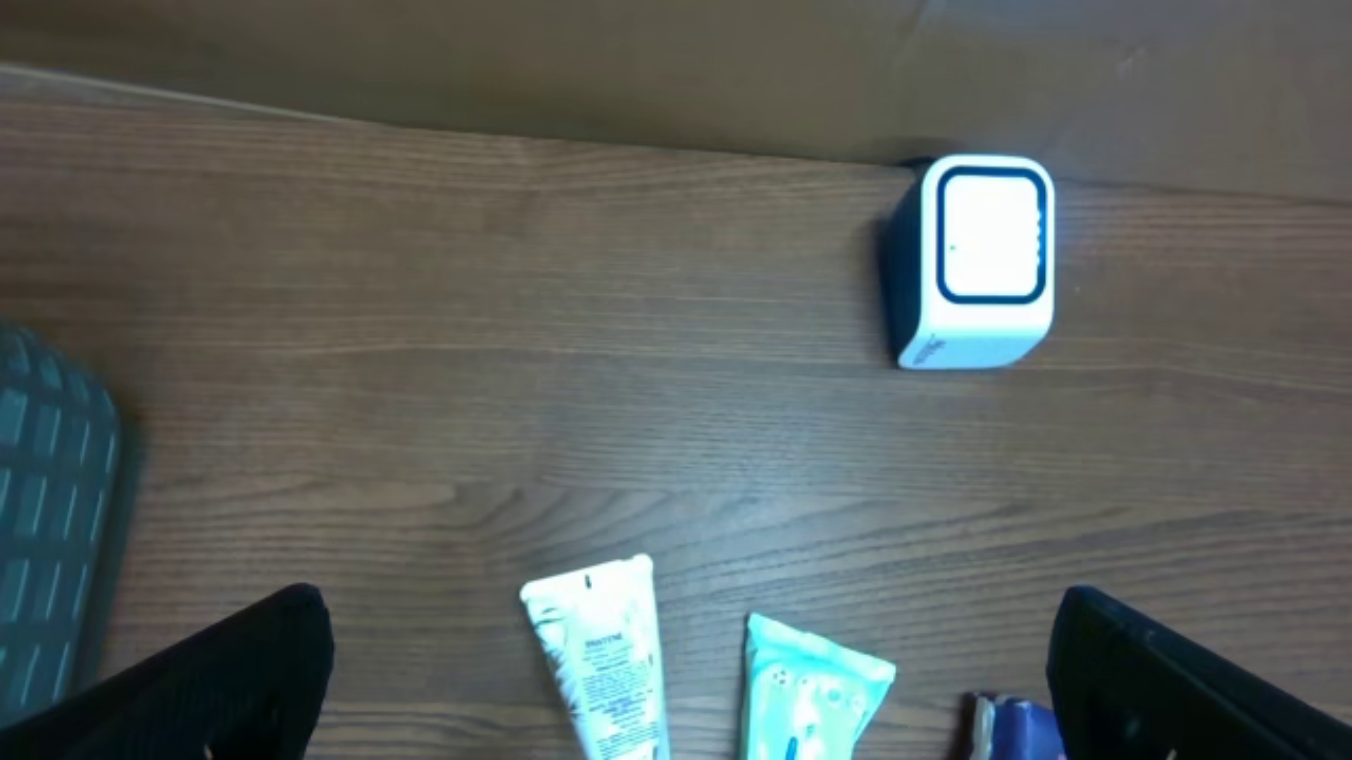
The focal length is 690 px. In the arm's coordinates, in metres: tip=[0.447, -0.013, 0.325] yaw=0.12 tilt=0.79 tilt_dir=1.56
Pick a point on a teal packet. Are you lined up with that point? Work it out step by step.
Teal packet: pixel (818, 685)
Where the gripper would land, going straight down: (605, 616)
Gap right in the picture ~ 0.122 m
Gap up in the picture ~ -0.036 m
Picture right, in the arm's axes = (cos(yaw), sin(yaw)) = (cos(0.12), sin(0.12)) = (0.993, 0.120)
Picture up, in the arm's axes = (-sin(yaw), cos(yaw)) = (-0.120, 0.993)
Move = gap right * picture right + gap up * picture up = 0.122 * (0.993, 0.120) + (-0.036) * (-0.120, 0.993) = (0.125, -0.021) m
Target = tip + move = (0.447, -0.013) + (0.125, -0.021) = (0.572, -0.034) m
Distance to move = sqrt(0.125**2 + (-0.021)**2) = 0.127 m
Lined up (within 0.02 m)? 0.127 >= 0.02, so no
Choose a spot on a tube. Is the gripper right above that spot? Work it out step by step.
Tube: pixel (588, 604)
Where the gripper would land, going straight down: (605, 616)
Gap right in the picture ~ -0.009 m
Gap up in the picture ~ 0.006 m
Picture right, in the arm's axes = (cos(yaw), sin(yaw)) = (cos(0.12), sin(0.12)) = (0.993, 0.120)
Picture up, in the arm's axes = (-sin(yaw), cos(yaw)) = (-0.120, 0.993)
Move = gap right * picture right + gap up * picture up = -0.009 * (0.993, 0.120) + 0.006 * (-0.120, 0.993) = (-0.010, 0.005) m
Target = tip + move = (0.447, -0.013) + (-0.010, 0.005) = (0.437, -0.008) m
Distance to move = sqrt((-0.010)**2 + 0.005**2) = 0.011 m
Lined up (within 0.02 m)? 0.011 < 0.02, so yes
